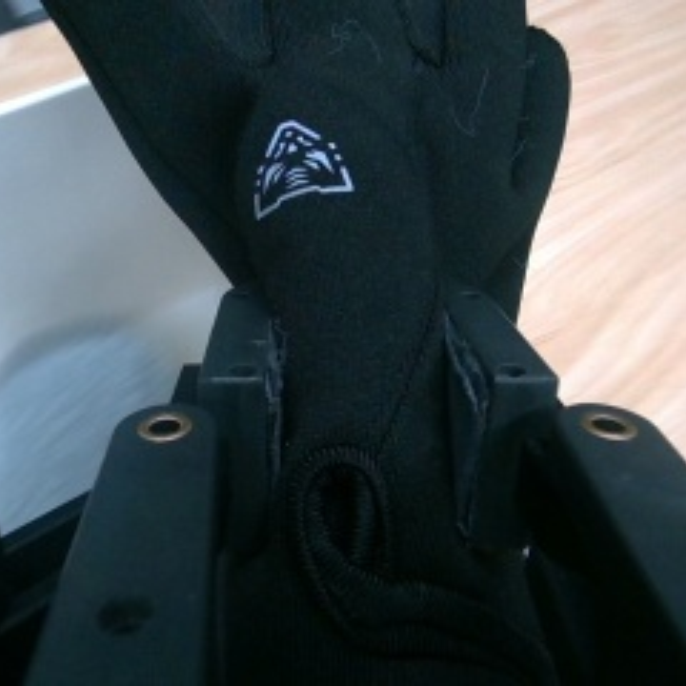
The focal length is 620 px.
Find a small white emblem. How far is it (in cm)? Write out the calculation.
Pixel: (304, 170)
Endpoints: (254, 175), (339, 150)
Apparent span = sqrt((339 - 254)**2 + (175 - 150)**2) = 89 px
Real span ~ 1.5 cm
Depth = focal length * real span / apparent span = 620 * 1.5 / 89 = 10.4 cm
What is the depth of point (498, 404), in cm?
8.3
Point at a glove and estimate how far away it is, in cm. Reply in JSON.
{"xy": [375, 270], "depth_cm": 9.8}
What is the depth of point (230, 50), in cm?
11.7
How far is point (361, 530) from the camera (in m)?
0.088
